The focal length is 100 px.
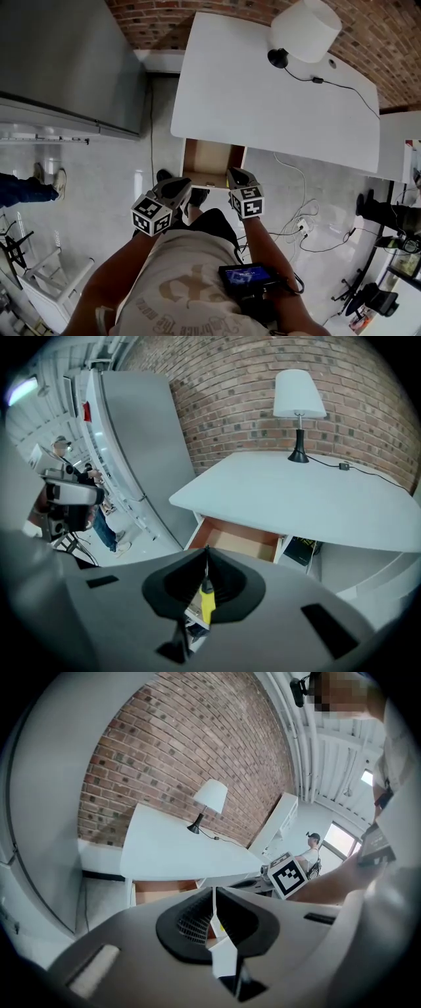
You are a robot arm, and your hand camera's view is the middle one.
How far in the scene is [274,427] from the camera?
1.460 ft

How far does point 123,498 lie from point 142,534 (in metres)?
0.693

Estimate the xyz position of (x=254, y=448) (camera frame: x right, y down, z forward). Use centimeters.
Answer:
(30.0, -34.8, 59.0)

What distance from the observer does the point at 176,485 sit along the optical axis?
2.465ft

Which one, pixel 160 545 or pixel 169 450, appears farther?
pixel 160 545

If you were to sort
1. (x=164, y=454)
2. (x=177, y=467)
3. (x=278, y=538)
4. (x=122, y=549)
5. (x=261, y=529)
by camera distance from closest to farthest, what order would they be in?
(x=261, y=529) < (x=278, y=538) < (x=164, y=454) < (x=177, y=467) < (x=122, y=549)

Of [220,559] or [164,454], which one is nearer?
[220,559]

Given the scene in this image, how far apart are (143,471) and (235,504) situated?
0.565 m

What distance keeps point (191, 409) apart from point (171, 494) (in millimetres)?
690

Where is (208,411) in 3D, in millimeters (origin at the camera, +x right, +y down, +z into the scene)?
(-9, -635, 570)

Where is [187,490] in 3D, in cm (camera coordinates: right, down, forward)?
(-7.5, -3.3, 32.8)

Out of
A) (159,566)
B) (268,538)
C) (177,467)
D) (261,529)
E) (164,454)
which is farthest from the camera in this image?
(177,467)

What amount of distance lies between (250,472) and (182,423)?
77.6 cm

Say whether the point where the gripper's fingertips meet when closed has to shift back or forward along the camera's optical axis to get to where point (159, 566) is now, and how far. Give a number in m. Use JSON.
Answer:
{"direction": "back", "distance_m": 0.045}

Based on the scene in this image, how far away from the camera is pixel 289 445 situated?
0.461m

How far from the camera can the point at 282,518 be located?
158mm

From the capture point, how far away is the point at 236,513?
19.8 cm

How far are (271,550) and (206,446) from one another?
0.815 metres

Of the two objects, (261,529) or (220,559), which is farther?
(261,529)

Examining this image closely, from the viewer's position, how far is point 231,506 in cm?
21.8

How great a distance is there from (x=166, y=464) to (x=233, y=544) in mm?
647

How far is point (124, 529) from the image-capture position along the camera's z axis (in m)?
1.449

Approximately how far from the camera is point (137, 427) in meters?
0.412

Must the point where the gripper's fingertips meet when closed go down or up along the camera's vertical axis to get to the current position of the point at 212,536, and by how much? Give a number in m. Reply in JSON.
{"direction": "down", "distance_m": 0.118}

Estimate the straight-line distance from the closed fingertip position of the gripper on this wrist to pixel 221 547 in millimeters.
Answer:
329

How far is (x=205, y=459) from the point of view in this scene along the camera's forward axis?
2.774ft

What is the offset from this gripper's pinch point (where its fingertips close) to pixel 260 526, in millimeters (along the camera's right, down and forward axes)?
(96, -6, 54)
